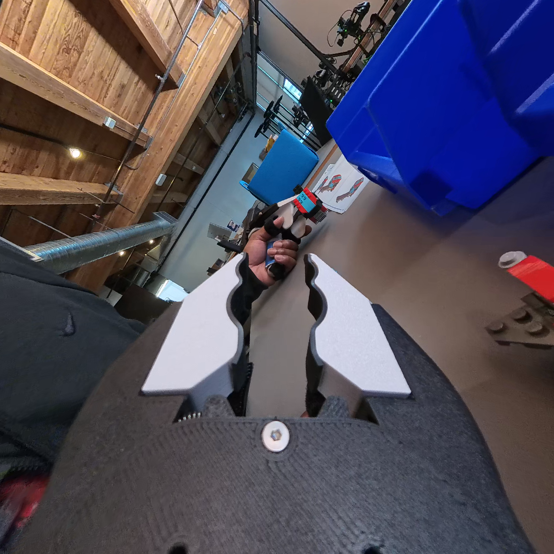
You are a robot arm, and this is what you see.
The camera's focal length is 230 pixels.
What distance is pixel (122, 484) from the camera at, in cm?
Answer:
4.3 cm
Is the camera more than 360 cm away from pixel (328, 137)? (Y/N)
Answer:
N
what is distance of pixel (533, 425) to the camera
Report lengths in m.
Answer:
0.082 m
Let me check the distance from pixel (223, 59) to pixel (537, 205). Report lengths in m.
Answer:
5.693 m
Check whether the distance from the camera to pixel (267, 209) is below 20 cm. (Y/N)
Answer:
N
